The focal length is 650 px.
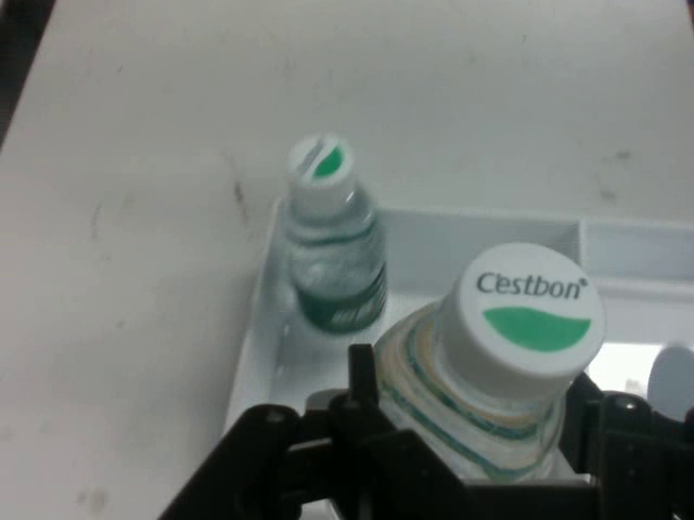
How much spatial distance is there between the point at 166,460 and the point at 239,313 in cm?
10.8

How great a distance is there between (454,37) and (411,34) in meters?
0.04

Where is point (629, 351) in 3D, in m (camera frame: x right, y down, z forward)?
(0.181, 0.059, 0.424)

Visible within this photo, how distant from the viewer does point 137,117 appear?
1.820 feet

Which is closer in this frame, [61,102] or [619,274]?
[619,274]

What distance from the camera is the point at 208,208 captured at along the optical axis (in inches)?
20.04

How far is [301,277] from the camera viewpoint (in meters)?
0.36

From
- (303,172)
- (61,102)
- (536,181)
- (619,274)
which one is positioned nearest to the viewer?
(303,172)

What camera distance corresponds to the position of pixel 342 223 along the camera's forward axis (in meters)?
0.32

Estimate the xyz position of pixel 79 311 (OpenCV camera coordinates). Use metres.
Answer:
(-0.194, 0.038, 0.478)

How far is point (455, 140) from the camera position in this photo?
0.52 m

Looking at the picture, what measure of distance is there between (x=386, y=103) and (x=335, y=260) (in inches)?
9.40

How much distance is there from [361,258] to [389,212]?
7.1 centimetres

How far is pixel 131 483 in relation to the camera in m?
0.42

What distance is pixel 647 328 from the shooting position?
42.9 centimetres

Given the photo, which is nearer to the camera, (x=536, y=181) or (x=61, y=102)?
(x=536, y=181)

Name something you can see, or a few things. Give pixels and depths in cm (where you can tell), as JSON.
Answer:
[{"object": "smaller bottle", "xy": [326, 255], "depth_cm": 33.9}, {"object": "held bottle", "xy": [510, 369]}]

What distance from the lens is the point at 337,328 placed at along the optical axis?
0.41m
